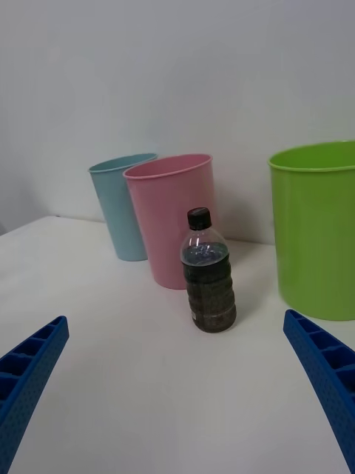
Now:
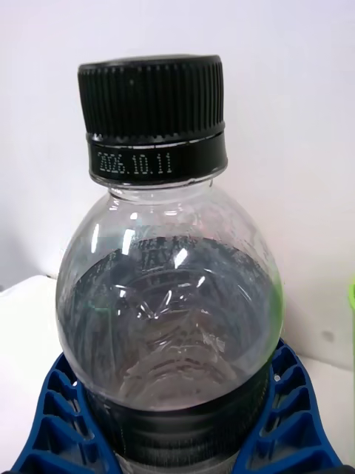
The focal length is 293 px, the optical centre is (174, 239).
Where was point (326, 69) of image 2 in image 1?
[265, 23]
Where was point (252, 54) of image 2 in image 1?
[220, 12]
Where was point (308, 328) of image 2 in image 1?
[260, 216]
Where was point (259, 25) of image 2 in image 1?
out of view
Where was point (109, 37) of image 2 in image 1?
out of view
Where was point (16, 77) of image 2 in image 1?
[34, 30]
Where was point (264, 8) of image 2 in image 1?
out of view
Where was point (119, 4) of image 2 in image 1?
out of view
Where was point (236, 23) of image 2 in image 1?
out of view
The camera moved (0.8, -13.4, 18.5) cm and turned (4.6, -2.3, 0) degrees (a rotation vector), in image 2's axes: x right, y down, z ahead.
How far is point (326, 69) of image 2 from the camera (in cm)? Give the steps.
Same point in image 1: (265, 23)
Lens distortion: too large to triangulate
Depth by eye ≈ 30.1 cm
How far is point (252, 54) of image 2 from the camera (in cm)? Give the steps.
Same point in image 1: (220, 12)
Lens distortion: too large to triangulate
Depth by eye ≈ 33.8 cm
